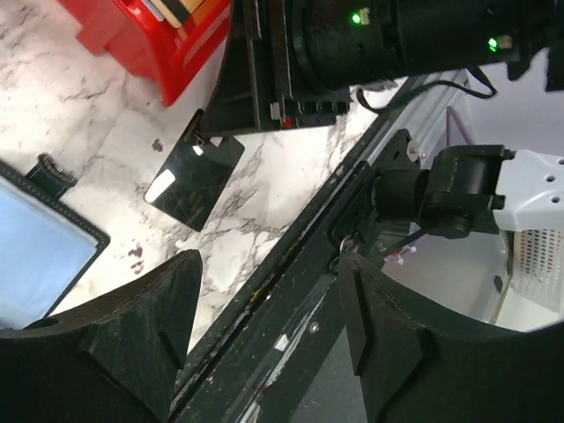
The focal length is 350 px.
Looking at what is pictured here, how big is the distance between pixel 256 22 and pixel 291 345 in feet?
0.973

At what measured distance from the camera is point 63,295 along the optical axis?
0.216 m

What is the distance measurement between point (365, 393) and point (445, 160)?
0.289m

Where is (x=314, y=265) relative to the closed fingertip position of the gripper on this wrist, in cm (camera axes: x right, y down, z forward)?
(3.8, 3.5, 22.8)

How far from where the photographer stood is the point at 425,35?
0.516 feet

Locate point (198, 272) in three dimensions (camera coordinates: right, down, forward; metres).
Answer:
(-0.037, 0.024, 0.148)

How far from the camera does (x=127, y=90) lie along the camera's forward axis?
23.7cm

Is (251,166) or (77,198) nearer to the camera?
(77,198)

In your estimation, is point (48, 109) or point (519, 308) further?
point (519, 308)

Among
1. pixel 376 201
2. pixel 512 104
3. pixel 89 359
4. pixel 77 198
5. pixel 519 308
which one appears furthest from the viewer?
pixel 519 308

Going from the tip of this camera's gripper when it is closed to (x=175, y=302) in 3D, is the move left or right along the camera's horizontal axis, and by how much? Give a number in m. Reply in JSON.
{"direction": "left", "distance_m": 0.030}

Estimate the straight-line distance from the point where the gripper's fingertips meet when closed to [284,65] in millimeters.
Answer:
109

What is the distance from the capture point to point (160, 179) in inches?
10.15

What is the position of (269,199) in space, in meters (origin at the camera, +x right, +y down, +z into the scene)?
(-0.015, -0.015, 0.328)

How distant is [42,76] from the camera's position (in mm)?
205

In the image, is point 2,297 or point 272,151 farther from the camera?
point 272,151

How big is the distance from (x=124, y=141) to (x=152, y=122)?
2.5cm

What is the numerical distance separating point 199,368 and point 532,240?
2.581ft

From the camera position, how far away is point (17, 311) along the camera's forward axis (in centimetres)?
19.9

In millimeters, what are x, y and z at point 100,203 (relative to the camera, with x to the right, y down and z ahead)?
(-125, -9, 232)

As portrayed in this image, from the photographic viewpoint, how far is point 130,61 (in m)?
0.223

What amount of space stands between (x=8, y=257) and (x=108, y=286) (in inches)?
2.45

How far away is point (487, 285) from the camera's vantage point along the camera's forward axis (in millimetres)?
730

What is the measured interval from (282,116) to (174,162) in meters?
0.107

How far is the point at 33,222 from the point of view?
201mm

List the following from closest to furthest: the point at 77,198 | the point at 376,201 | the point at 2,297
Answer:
the point at 2,297, the point at 77,198, the point at 376,201

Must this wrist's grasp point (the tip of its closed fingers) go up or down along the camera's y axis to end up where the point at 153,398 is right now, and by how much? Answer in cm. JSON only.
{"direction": "down", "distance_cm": 3.4}
